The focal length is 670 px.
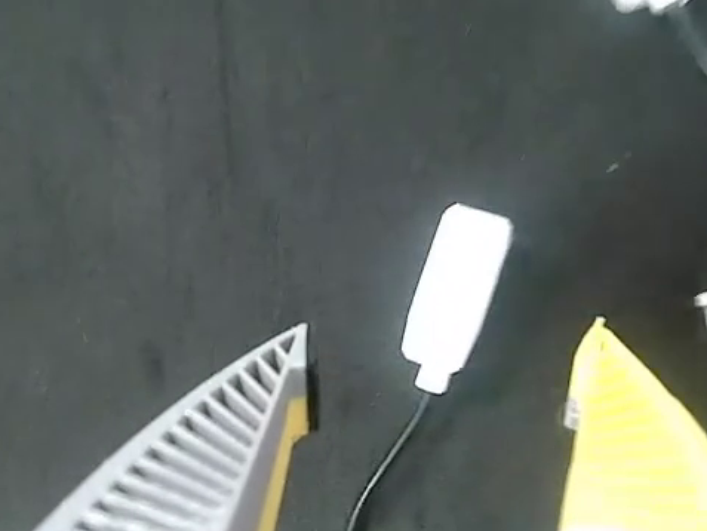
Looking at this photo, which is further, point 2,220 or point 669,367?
point 2,220

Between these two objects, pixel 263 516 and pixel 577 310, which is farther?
pixel 577 310

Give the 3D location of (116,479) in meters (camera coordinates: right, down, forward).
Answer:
(-0.031, 0.028, 0.089)

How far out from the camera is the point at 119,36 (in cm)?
27.7

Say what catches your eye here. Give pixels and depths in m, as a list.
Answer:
- flat socket (458, 285): 0.199 m

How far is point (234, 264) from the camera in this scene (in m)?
0.246

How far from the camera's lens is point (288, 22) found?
0.864 feet

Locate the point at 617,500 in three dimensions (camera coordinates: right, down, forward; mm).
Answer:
(32, 28, 83)

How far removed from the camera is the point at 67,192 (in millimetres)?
266

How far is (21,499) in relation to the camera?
24.3cm

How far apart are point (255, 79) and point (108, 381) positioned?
12.6 cm

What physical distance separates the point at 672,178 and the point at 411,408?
11.5 cm

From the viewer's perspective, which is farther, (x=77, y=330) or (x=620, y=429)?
(x=77, y=330)

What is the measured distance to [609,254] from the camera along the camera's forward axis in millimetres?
222

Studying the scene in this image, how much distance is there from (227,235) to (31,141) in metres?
0.096

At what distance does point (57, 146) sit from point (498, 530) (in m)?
0.218

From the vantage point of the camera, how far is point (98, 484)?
0.088 meters

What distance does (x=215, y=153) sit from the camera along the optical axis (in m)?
0.257
